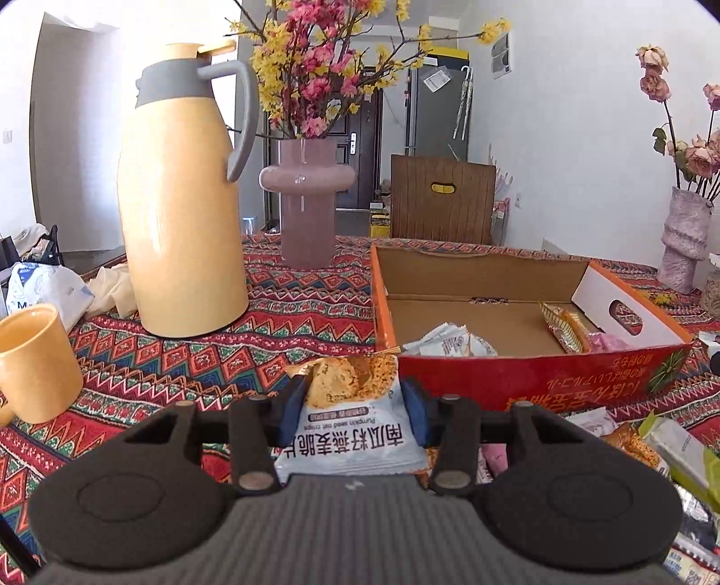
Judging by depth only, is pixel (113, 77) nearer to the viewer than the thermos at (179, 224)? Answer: no
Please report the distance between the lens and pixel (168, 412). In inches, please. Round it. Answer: 3 inches
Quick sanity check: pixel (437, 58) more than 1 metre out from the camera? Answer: yes
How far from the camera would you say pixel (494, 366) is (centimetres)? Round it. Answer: 20 centimetres
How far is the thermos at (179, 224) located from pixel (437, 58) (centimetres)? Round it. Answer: 322 centimetres
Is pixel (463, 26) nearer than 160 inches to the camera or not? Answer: yes
